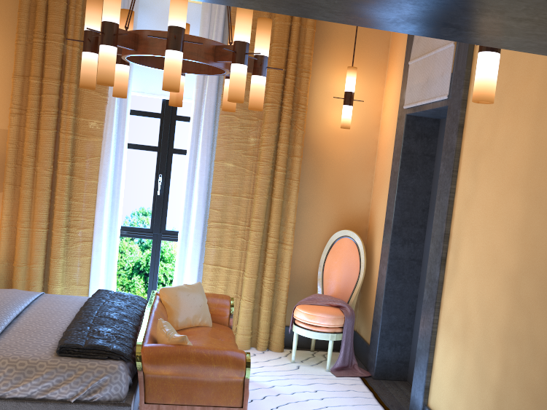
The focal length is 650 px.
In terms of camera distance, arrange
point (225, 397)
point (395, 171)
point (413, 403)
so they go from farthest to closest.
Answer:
point (395, 171), point (413, 403), point (225, 397)

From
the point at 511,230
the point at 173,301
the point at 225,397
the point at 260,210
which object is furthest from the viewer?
the point at 260,210

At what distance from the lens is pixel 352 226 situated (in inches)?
233

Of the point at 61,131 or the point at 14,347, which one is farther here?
the point at 61,131

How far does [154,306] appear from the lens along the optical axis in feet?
14.5

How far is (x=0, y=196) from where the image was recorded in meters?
5.54

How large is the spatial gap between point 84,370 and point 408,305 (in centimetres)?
280

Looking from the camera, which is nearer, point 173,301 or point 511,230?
point 511,230

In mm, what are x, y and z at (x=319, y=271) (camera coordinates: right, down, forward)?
(412, 605, 5802)

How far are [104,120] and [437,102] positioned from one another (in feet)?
8.93

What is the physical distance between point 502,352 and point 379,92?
317 cm

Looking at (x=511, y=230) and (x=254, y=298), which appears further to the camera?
(x=254, y=298)

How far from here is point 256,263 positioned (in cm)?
561

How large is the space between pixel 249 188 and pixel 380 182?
117cm

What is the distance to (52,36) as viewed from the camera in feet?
17.3

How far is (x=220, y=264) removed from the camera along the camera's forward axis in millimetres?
5676

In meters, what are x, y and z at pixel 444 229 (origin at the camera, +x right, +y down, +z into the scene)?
(1.09, 0.16, 4.08)

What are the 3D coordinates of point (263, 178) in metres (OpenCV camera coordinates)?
(-0.08, -0.23, 5.56)

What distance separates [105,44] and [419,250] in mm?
2974

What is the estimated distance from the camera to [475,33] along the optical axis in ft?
6.57

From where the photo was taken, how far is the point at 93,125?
5.44m

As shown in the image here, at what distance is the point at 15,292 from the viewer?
4451 mm

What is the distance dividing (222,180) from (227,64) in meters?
1.99
